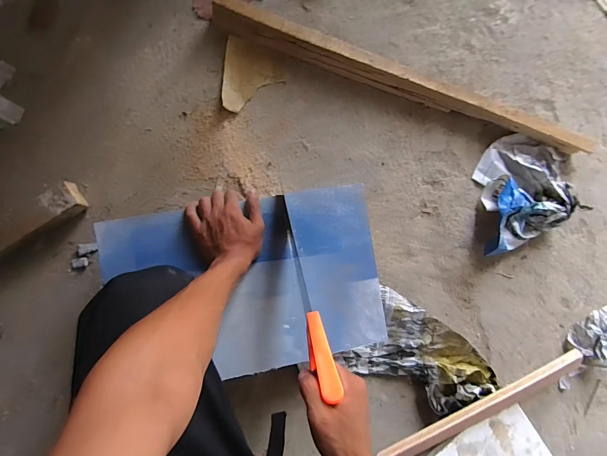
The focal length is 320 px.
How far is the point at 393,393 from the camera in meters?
0.64

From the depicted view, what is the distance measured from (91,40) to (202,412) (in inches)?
24.53

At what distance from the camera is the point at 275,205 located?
0.50m

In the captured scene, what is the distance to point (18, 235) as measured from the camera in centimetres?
49.4

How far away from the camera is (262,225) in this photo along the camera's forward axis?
48.7 centimetres

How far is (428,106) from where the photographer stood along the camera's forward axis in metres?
0.64

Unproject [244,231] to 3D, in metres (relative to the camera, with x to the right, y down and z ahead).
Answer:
(-0.087, 0.005, 0.469)

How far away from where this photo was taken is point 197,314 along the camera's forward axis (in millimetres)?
307

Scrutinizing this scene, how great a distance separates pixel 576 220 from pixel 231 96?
777 millimetres

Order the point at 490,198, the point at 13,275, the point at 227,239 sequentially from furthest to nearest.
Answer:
the point at 490,198
the point at 13,275
the point at 227,239

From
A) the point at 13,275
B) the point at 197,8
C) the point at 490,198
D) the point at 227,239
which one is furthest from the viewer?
the point at 490,198

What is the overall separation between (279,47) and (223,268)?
431mm

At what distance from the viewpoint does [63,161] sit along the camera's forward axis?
55.1cm

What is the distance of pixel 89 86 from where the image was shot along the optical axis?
0.55m

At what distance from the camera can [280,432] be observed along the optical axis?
471 millimetres

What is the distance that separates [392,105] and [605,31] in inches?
20.68

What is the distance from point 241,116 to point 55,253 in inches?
15.72

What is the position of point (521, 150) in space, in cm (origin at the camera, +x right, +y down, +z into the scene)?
(46.7, -16.5, 67.1)

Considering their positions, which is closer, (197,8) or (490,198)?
(197,8)

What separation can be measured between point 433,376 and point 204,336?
19.67 inches

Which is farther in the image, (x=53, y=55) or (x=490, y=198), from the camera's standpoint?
(x=490, y=198)

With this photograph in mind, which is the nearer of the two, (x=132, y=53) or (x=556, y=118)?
(x=132, y=53)

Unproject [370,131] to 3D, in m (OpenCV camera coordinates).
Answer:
(0.133, -0.191, 0.629)
